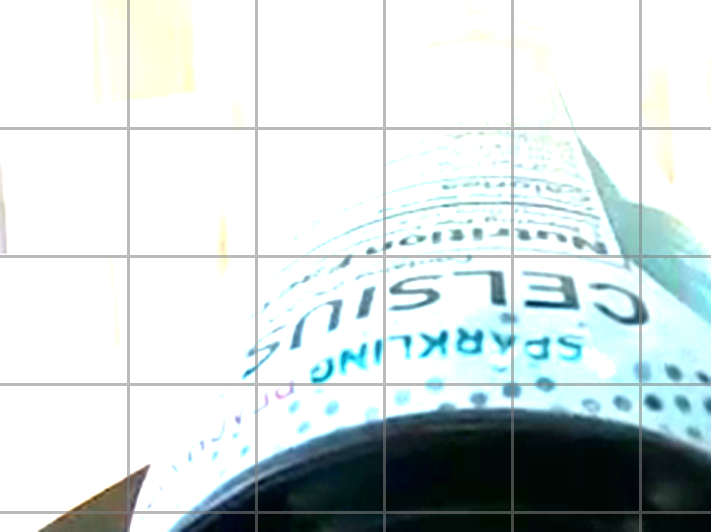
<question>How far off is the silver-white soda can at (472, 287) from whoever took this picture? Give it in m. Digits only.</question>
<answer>0.075</answer>
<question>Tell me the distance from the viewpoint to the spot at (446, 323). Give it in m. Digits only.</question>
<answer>0.071</answer>
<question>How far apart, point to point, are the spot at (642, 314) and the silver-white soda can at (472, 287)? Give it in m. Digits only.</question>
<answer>0.014</answer>
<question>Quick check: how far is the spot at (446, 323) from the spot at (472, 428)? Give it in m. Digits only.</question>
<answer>0.011</answer>
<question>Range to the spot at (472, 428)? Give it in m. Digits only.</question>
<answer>0.062</answer>
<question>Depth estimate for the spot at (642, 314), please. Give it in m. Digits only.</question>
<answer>0.074</answer>
